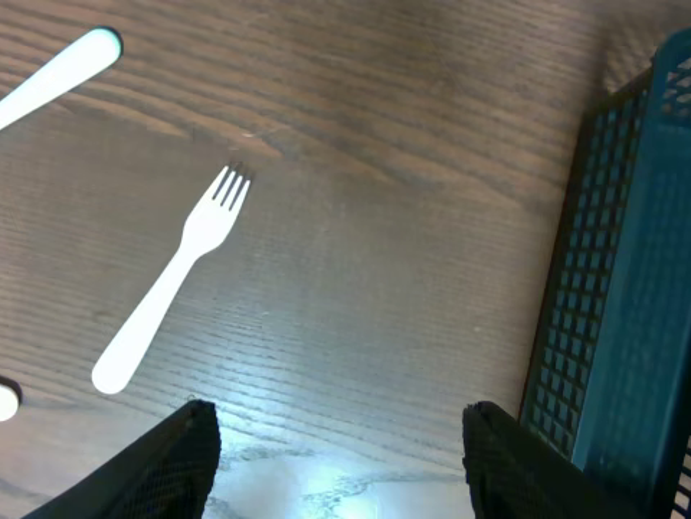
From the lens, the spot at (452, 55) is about 30.4 centimetres away.
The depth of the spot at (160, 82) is 29.1 centimetres.
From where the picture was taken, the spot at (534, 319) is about 31.5 centimetres away.
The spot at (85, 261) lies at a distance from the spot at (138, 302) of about 4.2 centimetres.
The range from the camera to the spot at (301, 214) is 30.0 centimetres.
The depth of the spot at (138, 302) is 29.4 centimetres.
